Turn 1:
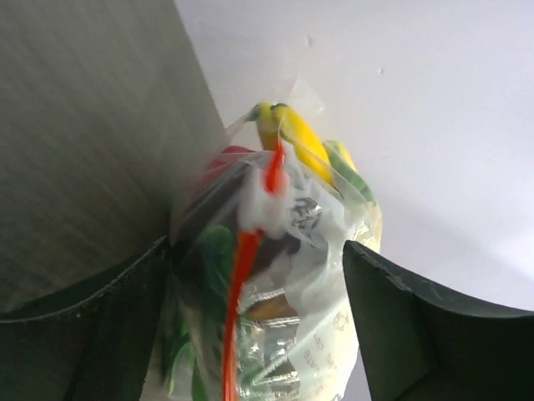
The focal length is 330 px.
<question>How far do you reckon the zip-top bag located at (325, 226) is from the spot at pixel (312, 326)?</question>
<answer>4.2 cm.</answer>
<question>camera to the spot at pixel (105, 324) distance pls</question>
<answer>8.0 cm.</answer>
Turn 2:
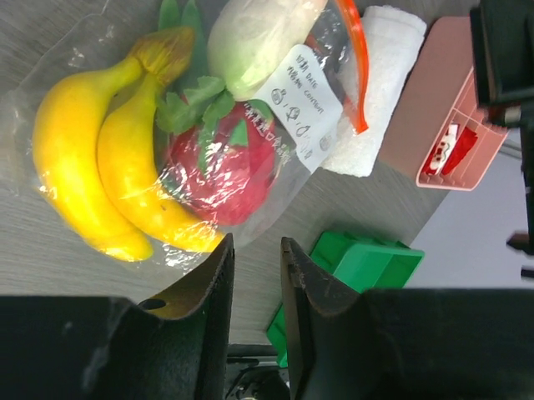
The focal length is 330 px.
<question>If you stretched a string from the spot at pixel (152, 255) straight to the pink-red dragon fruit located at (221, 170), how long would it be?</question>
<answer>10.9 cm.</answer>
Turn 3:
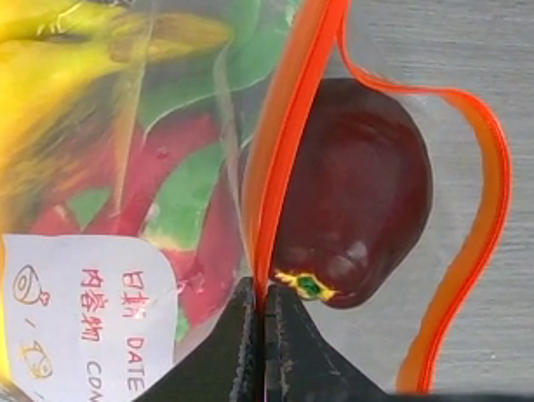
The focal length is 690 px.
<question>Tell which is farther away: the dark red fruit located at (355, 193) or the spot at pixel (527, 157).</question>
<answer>The spot at pixel (527, 157).</answer>
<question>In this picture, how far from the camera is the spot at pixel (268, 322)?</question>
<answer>12.1 cm.</answer>
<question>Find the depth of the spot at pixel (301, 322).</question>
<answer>11.9 cm.</answer>
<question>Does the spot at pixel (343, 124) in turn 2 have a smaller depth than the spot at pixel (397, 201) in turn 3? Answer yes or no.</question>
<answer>No.</answer>
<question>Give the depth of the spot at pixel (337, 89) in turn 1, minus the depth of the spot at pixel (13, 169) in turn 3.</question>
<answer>9.6 cm.</answer>
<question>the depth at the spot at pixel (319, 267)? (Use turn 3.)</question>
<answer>24.5 cm.</answer>
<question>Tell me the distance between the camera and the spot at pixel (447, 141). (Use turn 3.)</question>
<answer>37.0 cm.</answer>
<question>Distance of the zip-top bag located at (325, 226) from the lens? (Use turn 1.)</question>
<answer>14.4 cm.</answer>
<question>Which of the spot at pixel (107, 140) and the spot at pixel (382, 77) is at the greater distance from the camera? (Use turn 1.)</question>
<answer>The spot at pixel (382, 77).</answer>
